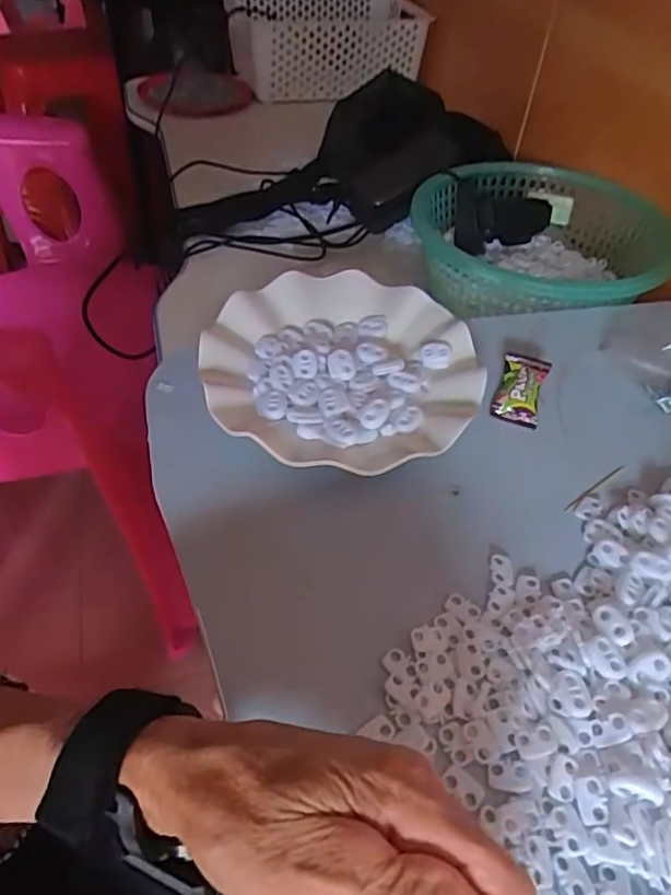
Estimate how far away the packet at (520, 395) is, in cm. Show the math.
Opposite edges: (527, 355), (509, 423)
Real size: about 4.8 cm
Size in the image = sqrt((527 - 509)^2 + (423 - 355)^2) = 70 px
Focal length: about 630 px
Depth = focal length * real size / size in the image = 630 * 4.8 / 70 = 43.2 cm
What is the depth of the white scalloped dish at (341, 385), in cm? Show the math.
Opposite edges: (198, 372), (486, 372)
Real size: about 19.1 cm
Size in the image = 486 - 198 = 288 px
Depth = focal length * real size / size in the image = 630 * 19.1 / 288 = 41.8 cm
